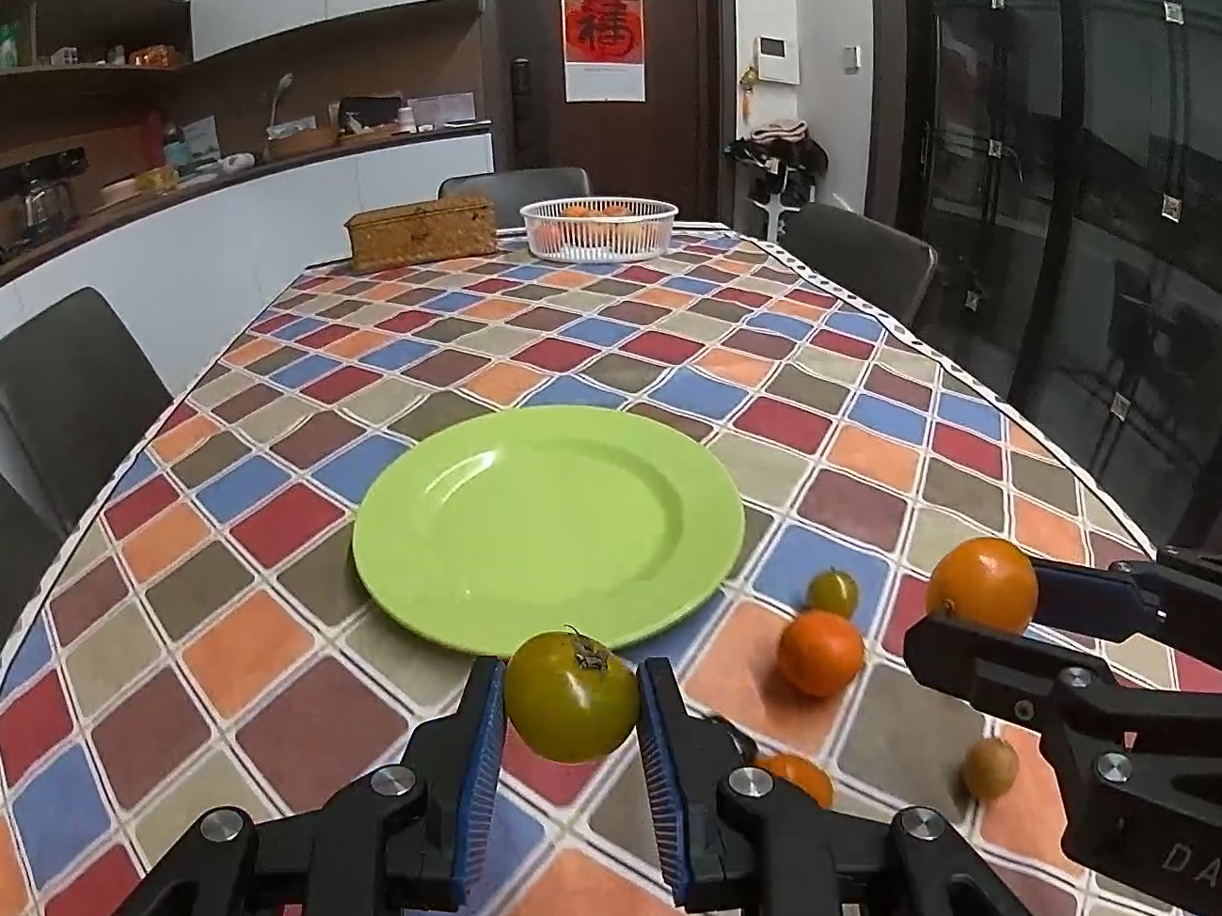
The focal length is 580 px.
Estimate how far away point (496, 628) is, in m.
0.262
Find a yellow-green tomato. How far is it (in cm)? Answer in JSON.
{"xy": [568, 696], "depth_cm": 10.6}
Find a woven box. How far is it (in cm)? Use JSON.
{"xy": [437, 229], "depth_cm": 86.6}
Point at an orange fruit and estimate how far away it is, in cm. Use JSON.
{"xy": [981, 582], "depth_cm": 11.6}
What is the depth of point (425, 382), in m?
0.506
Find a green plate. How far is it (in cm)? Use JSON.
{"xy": [511, 527], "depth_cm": 33.4}
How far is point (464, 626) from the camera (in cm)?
26.2
